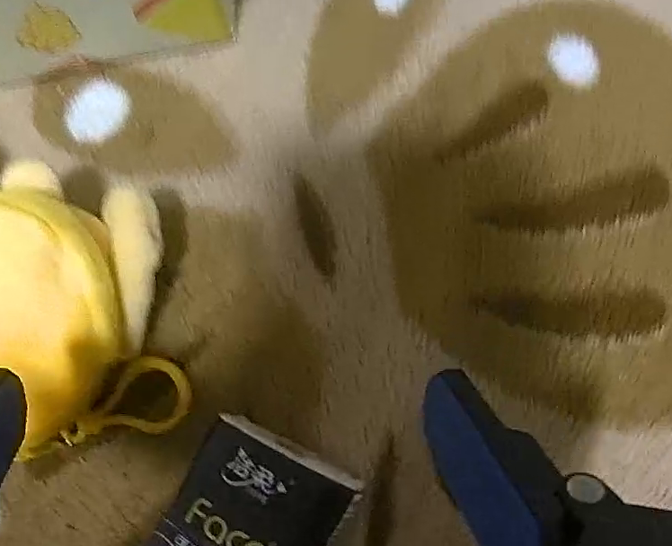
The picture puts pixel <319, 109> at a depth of 18.5 centimeters.
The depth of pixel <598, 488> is 7.9 centimeters.
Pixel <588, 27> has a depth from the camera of 18.8 centimeters.
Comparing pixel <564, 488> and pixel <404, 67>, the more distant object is pixel <404, 67>.
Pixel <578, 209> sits 17.3 centimeters from the camera.
